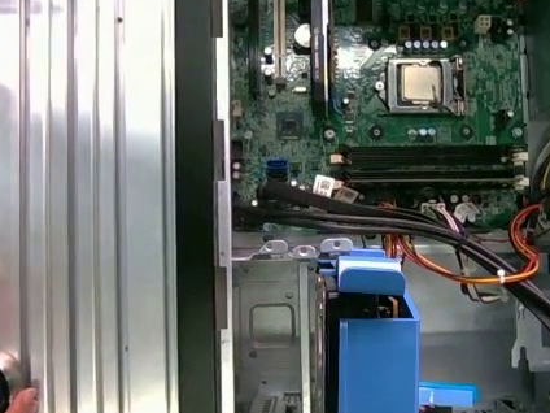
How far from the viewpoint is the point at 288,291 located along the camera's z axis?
424mm

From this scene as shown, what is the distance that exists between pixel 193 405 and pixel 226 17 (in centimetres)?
20.1

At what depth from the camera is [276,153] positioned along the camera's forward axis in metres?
0.422

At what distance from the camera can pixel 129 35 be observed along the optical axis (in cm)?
46.0

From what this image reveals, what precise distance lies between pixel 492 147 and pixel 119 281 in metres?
0.327

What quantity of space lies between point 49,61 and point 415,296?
0.368 meters

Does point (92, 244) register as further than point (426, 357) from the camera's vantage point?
Yes

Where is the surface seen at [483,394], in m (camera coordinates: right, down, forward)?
(0.174, 0.158, 0.407)

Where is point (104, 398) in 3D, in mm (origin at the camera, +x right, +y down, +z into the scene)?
(-140, 158, 432)

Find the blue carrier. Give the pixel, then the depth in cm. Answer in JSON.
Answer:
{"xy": [371, 348], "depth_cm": 11.6}

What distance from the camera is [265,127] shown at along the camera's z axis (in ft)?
1.392

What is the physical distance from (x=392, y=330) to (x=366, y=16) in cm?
36.6

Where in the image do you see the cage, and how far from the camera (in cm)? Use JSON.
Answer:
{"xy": [273, 343], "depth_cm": 42.1}

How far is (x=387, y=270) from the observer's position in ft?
0.392

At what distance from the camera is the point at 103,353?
1.427 feet

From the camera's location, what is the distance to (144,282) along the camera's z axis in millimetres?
438

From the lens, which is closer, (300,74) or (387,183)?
(387,183)

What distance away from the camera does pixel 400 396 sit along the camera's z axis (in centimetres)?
11.5
